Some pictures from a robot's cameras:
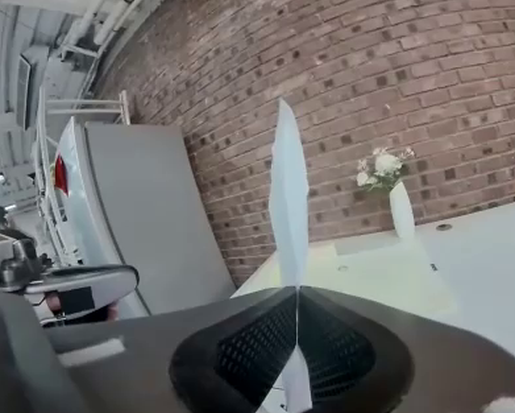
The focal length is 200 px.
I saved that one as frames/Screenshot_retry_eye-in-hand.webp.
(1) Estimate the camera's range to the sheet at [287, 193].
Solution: I'd estimate 0.12 m.
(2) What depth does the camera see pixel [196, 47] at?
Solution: Around 0.94 m.
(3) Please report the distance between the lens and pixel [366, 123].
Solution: It's 0.64 m away.
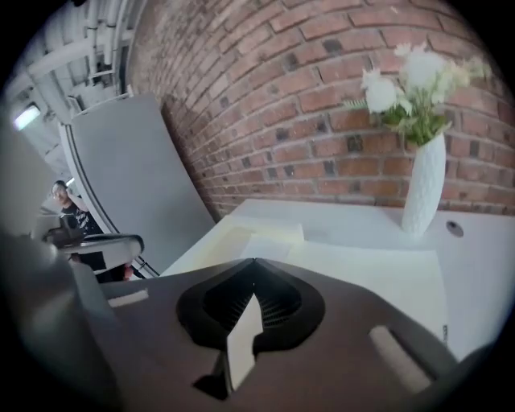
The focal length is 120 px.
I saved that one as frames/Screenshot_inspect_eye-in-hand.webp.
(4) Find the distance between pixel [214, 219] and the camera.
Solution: Looks like 1.00 m.
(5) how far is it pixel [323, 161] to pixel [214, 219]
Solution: Straight line: 0.93 m.
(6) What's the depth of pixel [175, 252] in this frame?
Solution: Roughly 0.61 m.
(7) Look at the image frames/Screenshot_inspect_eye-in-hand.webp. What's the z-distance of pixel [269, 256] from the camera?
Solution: Depth: 0.27 m.
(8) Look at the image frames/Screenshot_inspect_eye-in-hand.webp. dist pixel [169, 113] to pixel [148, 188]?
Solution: Approximately 0.48 m.
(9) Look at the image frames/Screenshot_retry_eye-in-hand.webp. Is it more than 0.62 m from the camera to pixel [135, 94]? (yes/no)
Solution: Yes.
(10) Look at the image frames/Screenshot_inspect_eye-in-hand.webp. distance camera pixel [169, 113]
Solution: I'd say 0.56 m.
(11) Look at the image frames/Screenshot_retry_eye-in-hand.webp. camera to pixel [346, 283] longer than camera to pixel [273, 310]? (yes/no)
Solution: Yes.
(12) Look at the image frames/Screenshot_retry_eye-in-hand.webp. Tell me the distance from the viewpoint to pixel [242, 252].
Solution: Somewhere near 1.15 m.
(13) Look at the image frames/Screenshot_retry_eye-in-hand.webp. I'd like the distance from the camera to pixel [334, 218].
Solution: Depth: 0.81 m.
